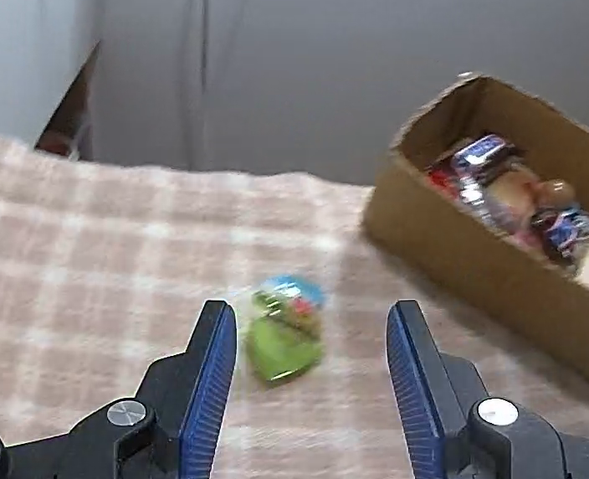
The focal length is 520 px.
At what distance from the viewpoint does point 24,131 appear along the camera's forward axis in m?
0.453

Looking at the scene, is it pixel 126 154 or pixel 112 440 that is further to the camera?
pixel 126 154

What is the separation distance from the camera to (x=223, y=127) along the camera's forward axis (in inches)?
30.16

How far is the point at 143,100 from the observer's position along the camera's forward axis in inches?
28.65

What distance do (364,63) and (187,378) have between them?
667 mm

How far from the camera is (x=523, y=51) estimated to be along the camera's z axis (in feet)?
2.191

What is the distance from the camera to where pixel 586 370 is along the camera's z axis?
25.4 centimetres

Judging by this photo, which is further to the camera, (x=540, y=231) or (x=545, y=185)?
(x=545, y=185)

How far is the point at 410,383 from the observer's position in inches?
3.76

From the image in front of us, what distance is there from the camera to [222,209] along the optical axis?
0.975ft

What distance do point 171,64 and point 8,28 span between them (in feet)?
1.105

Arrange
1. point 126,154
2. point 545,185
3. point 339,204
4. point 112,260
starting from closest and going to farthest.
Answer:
point 112,260, point 339,204, point 545,185, point 126,154

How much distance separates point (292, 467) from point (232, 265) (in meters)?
0.112

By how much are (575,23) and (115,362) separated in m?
0.742

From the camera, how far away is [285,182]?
1.065ft

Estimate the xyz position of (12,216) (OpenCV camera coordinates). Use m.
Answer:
(-0.159, -0.009, 0.260)

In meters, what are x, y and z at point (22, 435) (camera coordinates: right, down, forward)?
(-0.116, 0.087, 0.188)

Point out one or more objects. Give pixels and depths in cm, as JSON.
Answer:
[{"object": "checked cloth", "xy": [28, 296], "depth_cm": 23.3}, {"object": "snack-filled cardboard box", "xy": [522, 296], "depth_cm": 25.2}, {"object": "green snack packet", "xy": [284, 332], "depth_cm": 23.4}]
